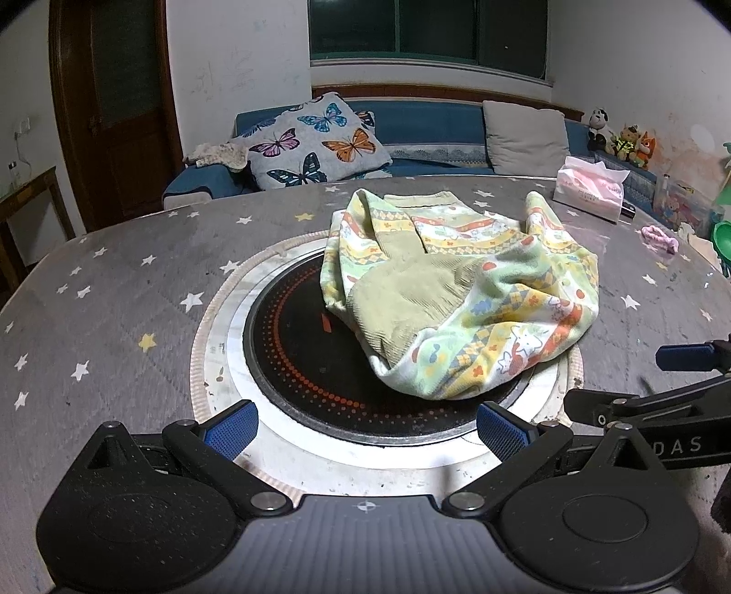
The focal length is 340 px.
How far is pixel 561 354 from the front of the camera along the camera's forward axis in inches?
8.86

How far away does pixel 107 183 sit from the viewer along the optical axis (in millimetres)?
1596

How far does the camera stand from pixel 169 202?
99.5 cm

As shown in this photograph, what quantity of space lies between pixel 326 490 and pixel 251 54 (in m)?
1.988

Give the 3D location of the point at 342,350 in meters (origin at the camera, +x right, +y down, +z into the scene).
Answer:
(-0.019, 0.022, 0.246)

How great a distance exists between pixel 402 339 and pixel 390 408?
4.4 cm

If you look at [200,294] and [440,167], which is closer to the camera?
[200,294]

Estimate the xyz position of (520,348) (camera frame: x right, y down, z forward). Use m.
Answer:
(0.094, 0.017, 0.198)

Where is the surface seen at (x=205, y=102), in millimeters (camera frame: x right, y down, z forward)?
(-893, -1195, 1417)

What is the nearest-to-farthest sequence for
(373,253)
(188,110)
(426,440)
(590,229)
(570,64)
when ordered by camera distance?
(426,440)
(373,253)
(590,229)
(188,110)
(570,64)

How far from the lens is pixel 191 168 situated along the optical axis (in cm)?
113.9

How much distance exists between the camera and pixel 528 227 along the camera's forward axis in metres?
0.344

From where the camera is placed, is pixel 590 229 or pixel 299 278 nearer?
pixel 299 278

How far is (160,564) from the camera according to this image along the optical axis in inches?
1.36

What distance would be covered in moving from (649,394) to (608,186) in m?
0.388

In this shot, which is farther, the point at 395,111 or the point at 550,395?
the point at 395,111

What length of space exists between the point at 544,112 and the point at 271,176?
1.632 meters

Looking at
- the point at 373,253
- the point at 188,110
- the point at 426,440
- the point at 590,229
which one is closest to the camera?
the point at 426,440

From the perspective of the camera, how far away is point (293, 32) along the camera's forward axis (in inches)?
50.71

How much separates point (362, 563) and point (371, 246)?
0.281m

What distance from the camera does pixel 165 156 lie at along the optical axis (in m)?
1.623

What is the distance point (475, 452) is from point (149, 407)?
217mm

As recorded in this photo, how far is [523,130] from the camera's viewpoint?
5.172 feet
